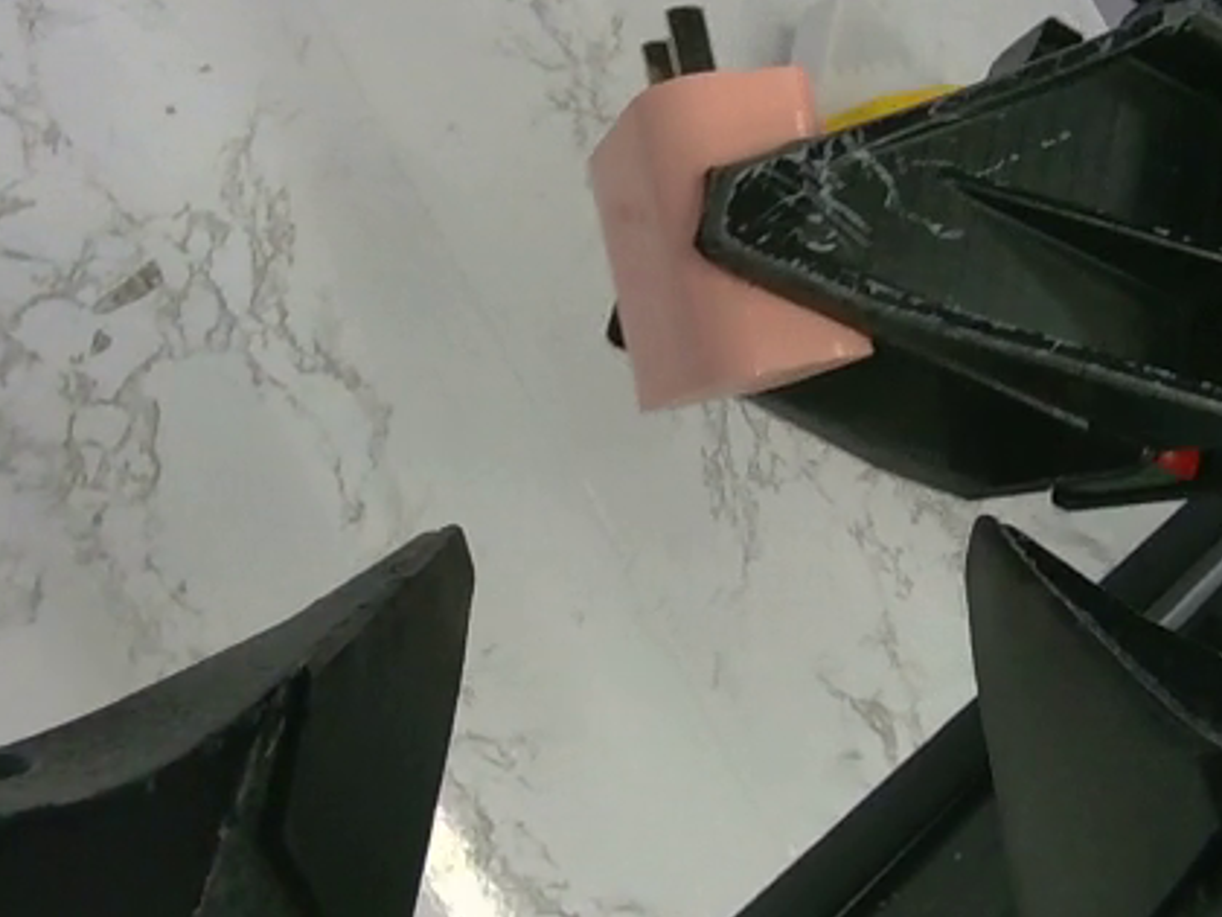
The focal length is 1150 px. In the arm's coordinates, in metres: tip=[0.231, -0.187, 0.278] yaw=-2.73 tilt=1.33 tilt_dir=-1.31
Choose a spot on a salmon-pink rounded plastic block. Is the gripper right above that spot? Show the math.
Salmon-pink rounded plastic block: pixel (705, 336)
Spot straight below the gripper: (301, 763)
Offset right in the image ~ -0.004 m
Offset up in the image ~ 0.028 m
Image right, in the arm's axes = (cos(yaw), sin(yaw)) = (cos(-2.73), sin(-2.73)) = (-0.916, -0.400)
Image up, in the arm's axes = (-sin(yaw), cos(yaw)) = (0.400, -0.916)
Move = offset right * image right + offset up * image up = -0.004 * (-0.916, -0.400) + 0.028 * (0.400, -0.916) = (0.015, -0.024) m
New position = tip + move = (0.231, -0.187) + (0.015, -0.024) = (0.246, -0.211) m
Length of the move = sqrt(0.015**2 + (-0.024)**2) = 0.028 m
Lined up (within 0.02 m)? 0.028 >= 0.02, so no
